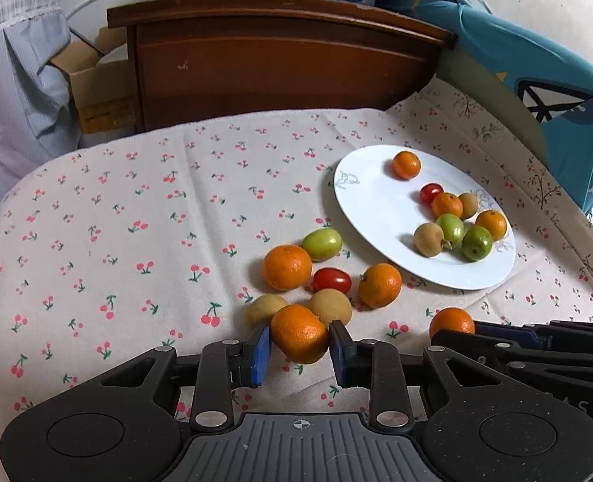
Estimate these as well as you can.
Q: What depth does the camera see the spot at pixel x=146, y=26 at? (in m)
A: 0.279 metres.
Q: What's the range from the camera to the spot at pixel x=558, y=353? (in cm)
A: 9.2 centimetres.
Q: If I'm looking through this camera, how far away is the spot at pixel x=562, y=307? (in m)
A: 0.232 metres.
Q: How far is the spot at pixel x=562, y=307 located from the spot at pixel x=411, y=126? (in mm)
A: 332 millimetres.
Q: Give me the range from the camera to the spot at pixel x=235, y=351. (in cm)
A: 10.4 centimetres.
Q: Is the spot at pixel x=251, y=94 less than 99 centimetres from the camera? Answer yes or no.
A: Yes.
